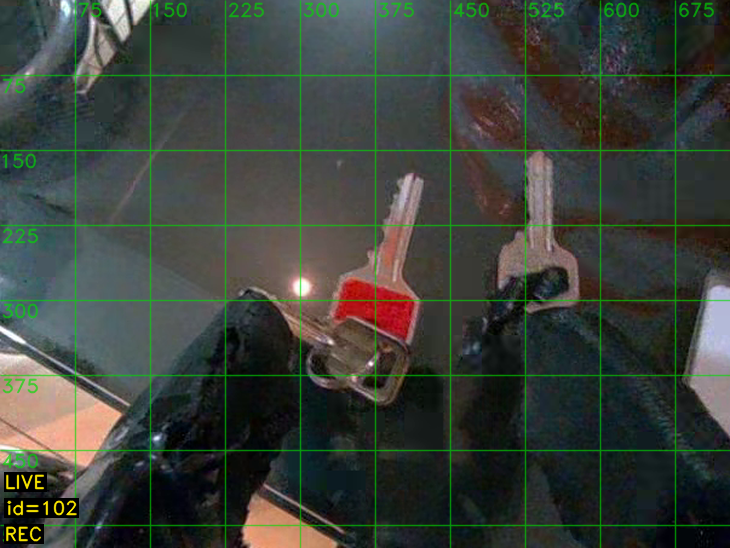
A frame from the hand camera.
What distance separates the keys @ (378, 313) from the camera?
Approximately 0.124 meters
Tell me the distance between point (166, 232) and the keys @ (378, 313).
Approximately 0.071 meters
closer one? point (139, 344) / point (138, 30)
Point (139, 344)
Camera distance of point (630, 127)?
Approximately 0.153 meters
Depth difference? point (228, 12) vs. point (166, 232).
Approximately 0.028 meters
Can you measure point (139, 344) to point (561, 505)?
Approximately 0.112 meters
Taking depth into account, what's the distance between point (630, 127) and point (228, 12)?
Approximately 0.144 meters
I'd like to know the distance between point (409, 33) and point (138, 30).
Approximately 0.097 meters
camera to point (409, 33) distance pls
Approximately 0.172 meters
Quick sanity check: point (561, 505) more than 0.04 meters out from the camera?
Yes
